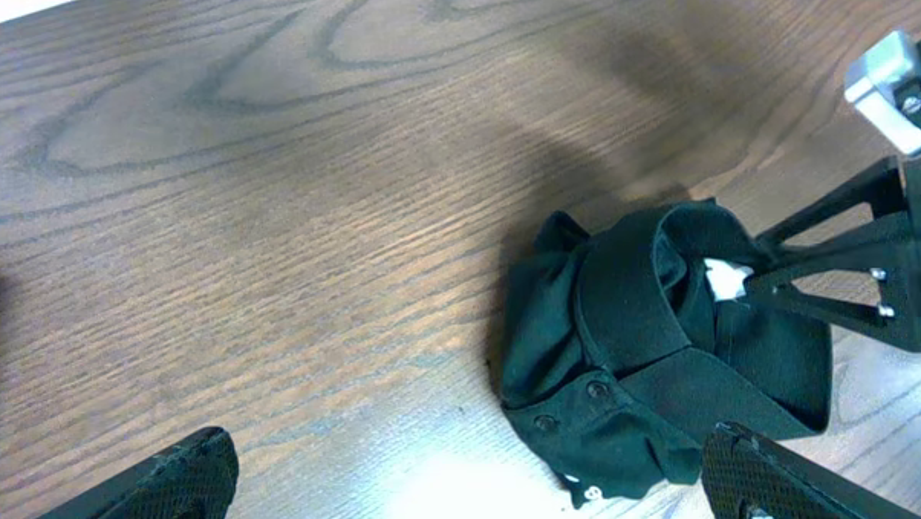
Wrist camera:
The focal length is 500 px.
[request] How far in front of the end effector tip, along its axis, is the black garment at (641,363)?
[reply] 15.2 cm
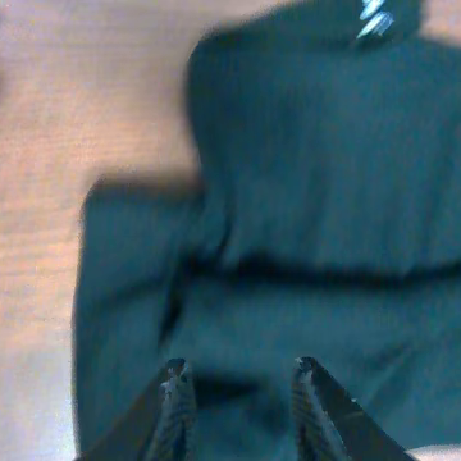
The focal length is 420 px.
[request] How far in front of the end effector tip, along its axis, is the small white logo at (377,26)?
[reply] 28.7 cm
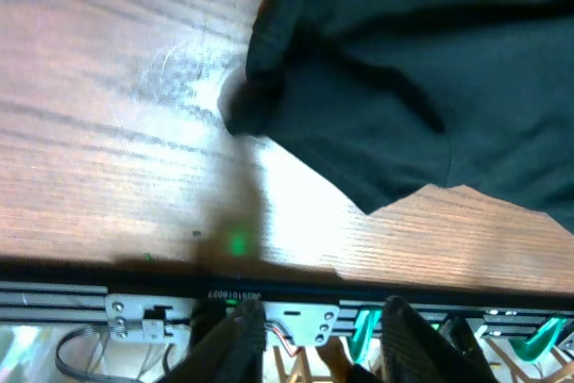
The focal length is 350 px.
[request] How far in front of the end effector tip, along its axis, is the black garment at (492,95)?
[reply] 17.2 cm
